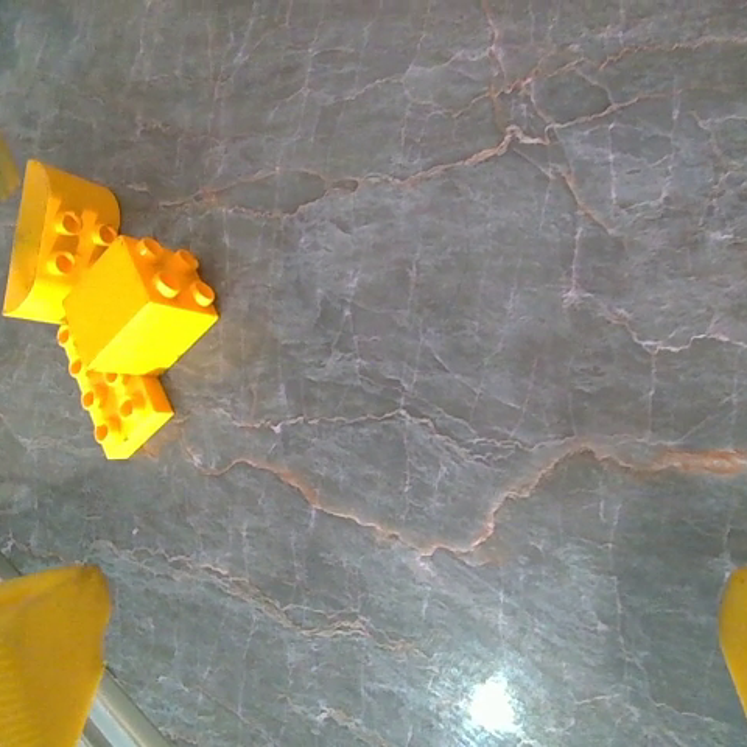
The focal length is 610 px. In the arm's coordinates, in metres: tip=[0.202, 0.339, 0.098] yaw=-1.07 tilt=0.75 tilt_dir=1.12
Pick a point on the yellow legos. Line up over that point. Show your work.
Yellow legos: at (112, 319)
Spot straight below the gripper: (560, 534)
Offset right in the picture: about -0.144 m
Offset up in the picture: about 0.068 m
Picture right, in the arm's axes = (cos(yaw), sin(yaw)) = (cos(-1.07), sin(-1.07)) = (0.480, -0.877)
Picture up, in the arm's axes = (-sin(yaw), cos(yaw)) = (0.877, 0.480)
Move = offset right * picture right + offset up * picture up = -0.144 * (0.480, -0.877) + 0.068 * (0.877, 0.480) = (-0.009, 0.159) m
New position = tip + move = (0.202, 0.339) + (-0.009, 0.159) = (0.193, 0.498) m
Length of the move = sqrt((-0.009)^2 + 0.159^2) = 0.159 m
Lined up already (within 0.02 m)? 0.159 >= 0.02, so no
